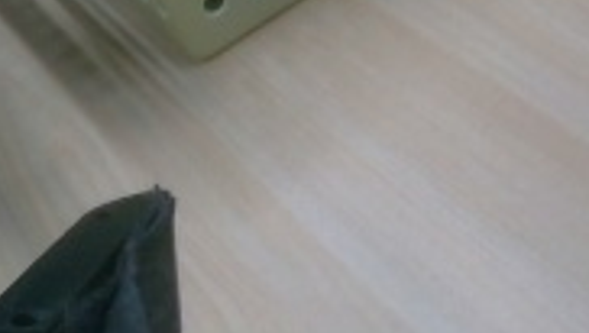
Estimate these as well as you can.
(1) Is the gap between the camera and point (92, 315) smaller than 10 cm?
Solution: yes
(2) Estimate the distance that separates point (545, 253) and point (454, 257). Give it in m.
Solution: They're about 0.025 m apart.
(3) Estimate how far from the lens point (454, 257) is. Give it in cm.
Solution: Roughly 19.5 cm from the viewpoint.
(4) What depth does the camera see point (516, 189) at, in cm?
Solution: Close to 20.4 cm.
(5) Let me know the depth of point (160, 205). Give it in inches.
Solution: Roughly 3.8 in from the viewpoint.
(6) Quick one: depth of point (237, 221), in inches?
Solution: It's roughly 8.6 in from the lens.
